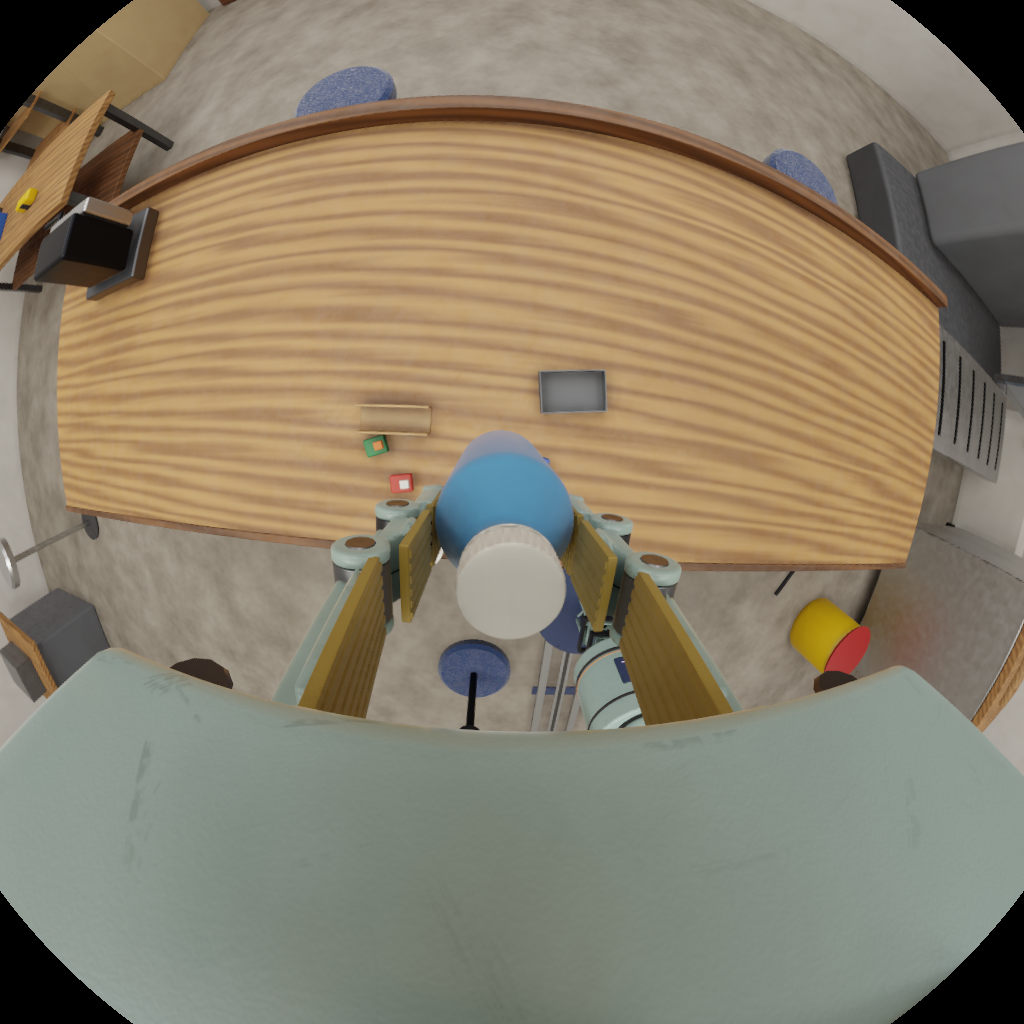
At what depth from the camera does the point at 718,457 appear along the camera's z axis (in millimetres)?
832

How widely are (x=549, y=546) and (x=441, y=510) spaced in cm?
6.5

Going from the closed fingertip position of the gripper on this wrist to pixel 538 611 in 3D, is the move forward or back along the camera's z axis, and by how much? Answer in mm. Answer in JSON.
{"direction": "back", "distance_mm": 84}

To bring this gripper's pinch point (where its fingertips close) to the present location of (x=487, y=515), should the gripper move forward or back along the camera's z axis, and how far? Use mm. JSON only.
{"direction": "back", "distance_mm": 57}

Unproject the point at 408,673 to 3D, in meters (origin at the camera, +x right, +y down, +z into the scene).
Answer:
(-0.592, 0.924, 2.011)

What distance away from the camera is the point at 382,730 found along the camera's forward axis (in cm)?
2.8

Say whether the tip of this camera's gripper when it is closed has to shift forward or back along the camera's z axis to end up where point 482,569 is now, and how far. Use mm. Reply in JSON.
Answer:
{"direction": "back", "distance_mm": 89}

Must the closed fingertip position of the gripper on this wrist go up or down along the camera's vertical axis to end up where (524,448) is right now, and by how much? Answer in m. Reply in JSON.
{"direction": "up", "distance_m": 0.043}

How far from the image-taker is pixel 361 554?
11.5 centimetres

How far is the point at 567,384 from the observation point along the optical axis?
0.775m

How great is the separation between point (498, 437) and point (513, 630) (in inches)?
5.75

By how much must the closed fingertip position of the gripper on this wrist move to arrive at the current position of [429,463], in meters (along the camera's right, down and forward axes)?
(-0.174, -0.115, 0.617)

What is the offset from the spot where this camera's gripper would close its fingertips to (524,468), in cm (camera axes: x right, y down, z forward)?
(1.0, -2.8, -3.8)

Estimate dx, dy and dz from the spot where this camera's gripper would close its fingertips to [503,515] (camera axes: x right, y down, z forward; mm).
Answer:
(2, -8, -59)

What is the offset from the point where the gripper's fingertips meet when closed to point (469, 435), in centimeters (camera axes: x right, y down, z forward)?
(-8.5, -17.2, 60.3)

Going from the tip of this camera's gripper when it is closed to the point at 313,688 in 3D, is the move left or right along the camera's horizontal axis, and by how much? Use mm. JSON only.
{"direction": "left", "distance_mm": 31}

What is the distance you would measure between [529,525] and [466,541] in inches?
1.00

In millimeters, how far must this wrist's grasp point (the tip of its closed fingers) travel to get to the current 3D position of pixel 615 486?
691

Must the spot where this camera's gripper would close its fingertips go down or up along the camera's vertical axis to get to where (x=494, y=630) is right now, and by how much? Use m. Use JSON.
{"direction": "down", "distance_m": 0.028}

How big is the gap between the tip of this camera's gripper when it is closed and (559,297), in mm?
706
